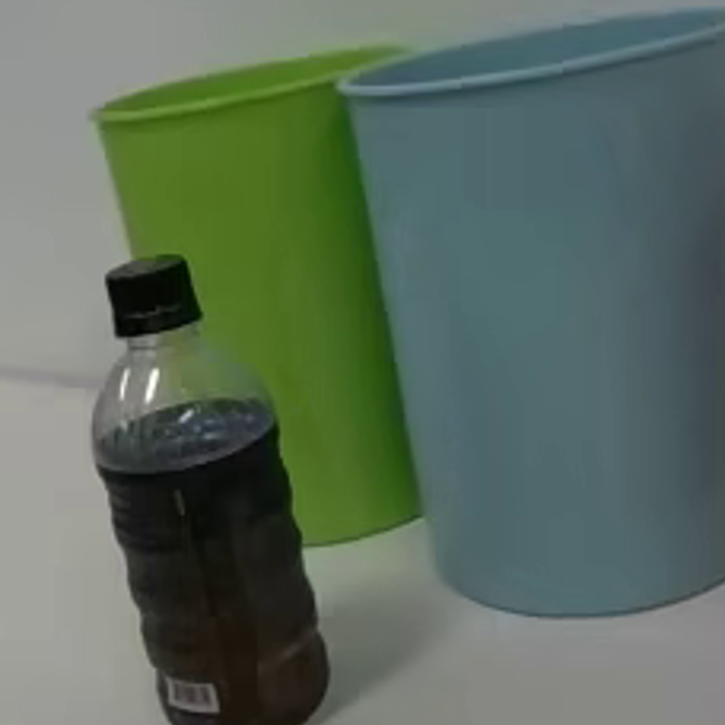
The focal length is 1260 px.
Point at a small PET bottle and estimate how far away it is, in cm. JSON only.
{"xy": [208, 526], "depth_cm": 44.2}
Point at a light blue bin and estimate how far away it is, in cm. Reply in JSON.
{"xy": [570, 310], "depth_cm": 46.3}
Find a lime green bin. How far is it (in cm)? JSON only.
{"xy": [259, 278], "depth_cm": 56.6}
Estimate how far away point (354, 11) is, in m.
0.65
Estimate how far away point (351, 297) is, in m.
0.58
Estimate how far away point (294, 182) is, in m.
0.55
